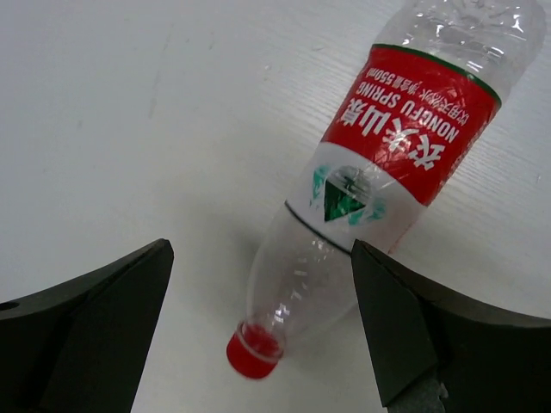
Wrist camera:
- what depth is pixel (x=479, y=225) at
[A] 132 mm [B] 61 mm [C] 89 mm [D] 194 mm
- [D] 194 mm
- what depth is pixel (x=312, y=91) at
[A] 142 mm [B] 207 mm
- [B] 207 mm
- what depth is pixel (x=100, y=376) at
[A] 30 mm [B] 53 mm [C] 91 mm
- [C] 91 mm
- what depth is pixel (x=444, y=103) at
[A] 70 mm [B] 138 mm
- [B] 138 mm
- what depth is pixel (x=432, y=218) at
[A] 94 mm [B] 200 mm
- [B] 200 mm
